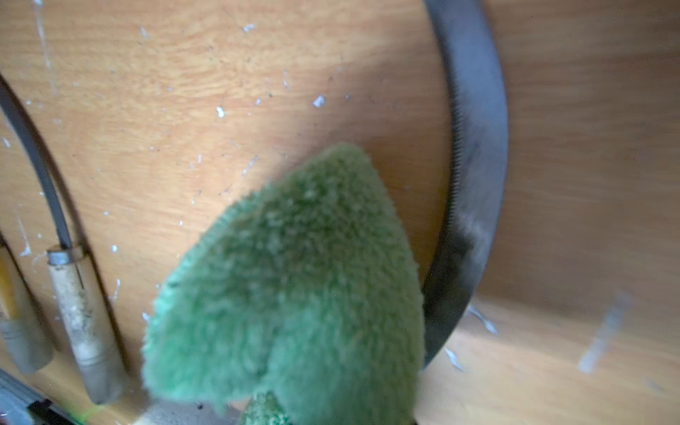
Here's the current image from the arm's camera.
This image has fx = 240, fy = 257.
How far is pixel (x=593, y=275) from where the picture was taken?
7.7 centimetres from the camera.
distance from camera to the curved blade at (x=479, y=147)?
7.4 centimetres from the camera.
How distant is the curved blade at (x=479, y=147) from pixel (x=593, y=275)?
Around 5.5 centimetres.
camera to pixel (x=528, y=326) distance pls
Roughly 8.9 centimetres from the viewpoint.
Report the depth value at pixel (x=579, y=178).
7.1 centimetres.
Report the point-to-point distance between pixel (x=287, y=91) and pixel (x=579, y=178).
Just about 10.1 centimetres.
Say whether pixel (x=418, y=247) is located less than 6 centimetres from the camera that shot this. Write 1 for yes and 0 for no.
0
